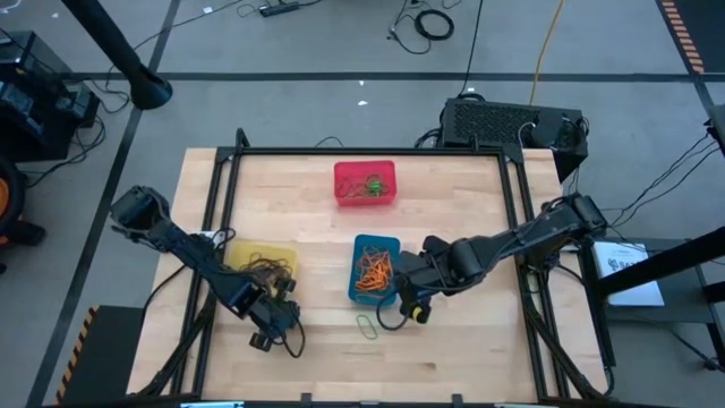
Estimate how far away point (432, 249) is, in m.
0.793
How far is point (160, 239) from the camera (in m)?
0.656
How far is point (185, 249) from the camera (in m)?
0.684
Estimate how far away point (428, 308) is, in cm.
75.3
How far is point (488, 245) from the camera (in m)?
0.621
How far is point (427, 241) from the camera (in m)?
0.803
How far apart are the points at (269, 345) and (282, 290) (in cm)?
12.9
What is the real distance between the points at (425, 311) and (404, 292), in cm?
11.8
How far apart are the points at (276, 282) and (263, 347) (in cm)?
15.6
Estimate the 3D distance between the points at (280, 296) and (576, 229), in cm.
66.7
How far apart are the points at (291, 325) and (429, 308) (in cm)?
32.1
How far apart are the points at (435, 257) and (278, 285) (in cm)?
44.4
